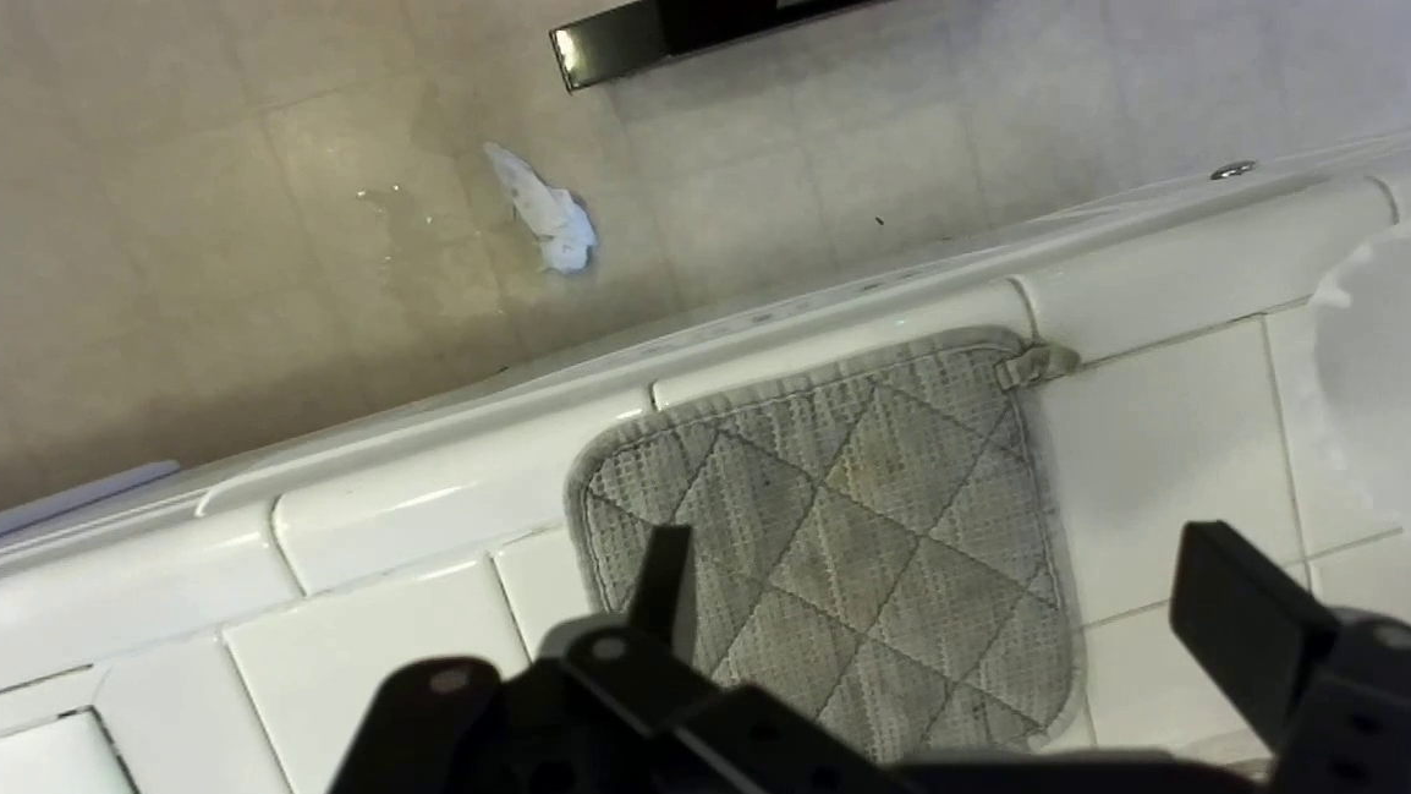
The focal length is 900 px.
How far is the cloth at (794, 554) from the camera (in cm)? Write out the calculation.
True size ≈ 20.1 cm
Endpoints: (584, 574), (1060, 531)
Size in pixels = √((1060 − 584)² + (574 − 531)²) = 478 px
Distance from the camera = focal length × true size ÷ size in pixels = 900 × 20.1 ÷ 478 = 37.8 cm
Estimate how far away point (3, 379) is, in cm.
125.1
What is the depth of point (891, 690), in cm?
38.9
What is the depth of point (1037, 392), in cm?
37.2
